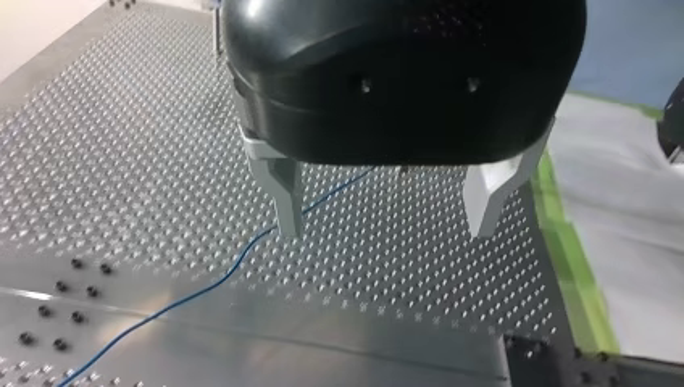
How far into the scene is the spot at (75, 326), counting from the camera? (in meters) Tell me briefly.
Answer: Measured from the camera, the spot at (75, 326) is 0.450 meters away.
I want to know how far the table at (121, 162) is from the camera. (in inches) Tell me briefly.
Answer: The table at (121, 162) sits 24.6 inches from the camera.
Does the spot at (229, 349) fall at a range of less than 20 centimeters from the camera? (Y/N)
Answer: N
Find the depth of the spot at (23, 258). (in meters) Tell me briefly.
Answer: The camera sees the spot at (23, 258) at a depth of 0.494 meters.
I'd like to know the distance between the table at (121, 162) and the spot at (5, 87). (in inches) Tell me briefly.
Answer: Straight-line distance, the table at (121, 162) to the spot at (5, 87): 9.5 inches.
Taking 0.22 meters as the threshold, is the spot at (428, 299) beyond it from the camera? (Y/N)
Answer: Y
